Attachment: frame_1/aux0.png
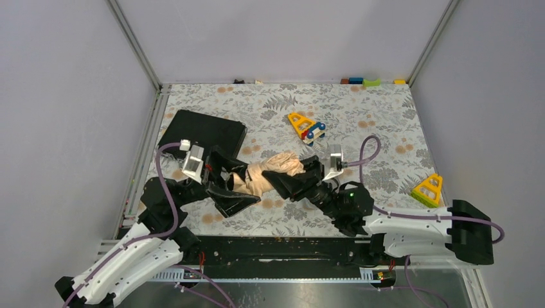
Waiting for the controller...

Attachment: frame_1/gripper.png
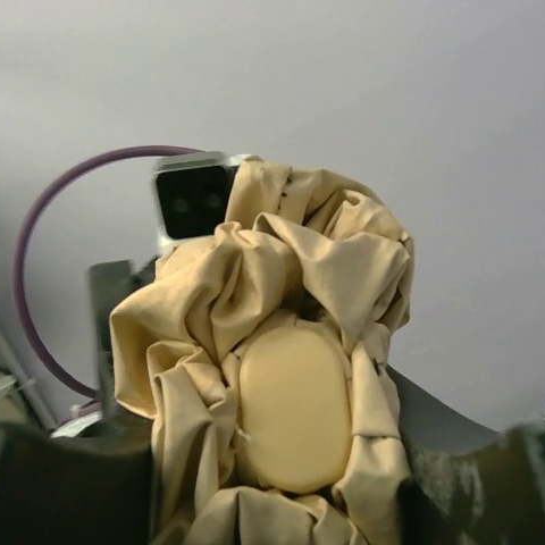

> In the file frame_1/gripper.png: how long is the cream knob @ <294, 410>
~2.8 cm
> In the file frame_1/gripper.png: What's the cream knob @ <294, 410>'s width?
~1.8 cm
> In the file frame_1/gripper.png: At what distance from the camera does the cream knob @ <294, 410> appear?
~8.4 cm
